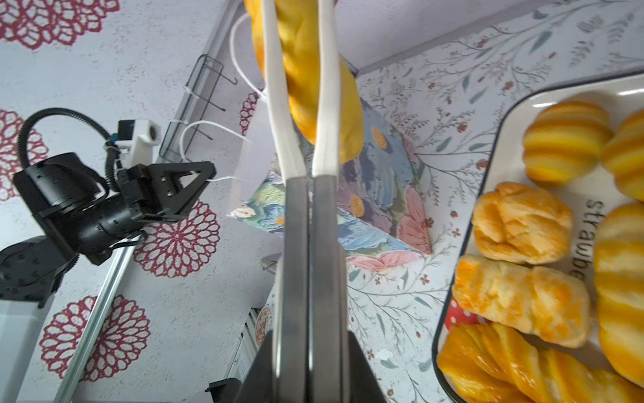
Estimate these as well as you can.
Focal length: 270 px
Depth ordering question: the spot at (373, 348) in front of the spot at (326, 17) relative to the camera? no
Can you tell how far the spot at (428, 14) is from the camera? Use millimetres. It's roughly 522 mm from the lens.
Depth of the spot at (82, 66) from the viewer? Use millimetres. I'd estimate 518 mm.
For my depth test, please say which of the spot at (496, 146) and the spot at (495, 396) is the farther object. Farther: the spot at (496, 146)
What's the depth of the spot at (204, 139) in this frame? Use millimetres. It's 637 mm away.
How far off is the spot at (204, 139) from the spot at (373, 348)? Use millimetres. It's about 558 mm.
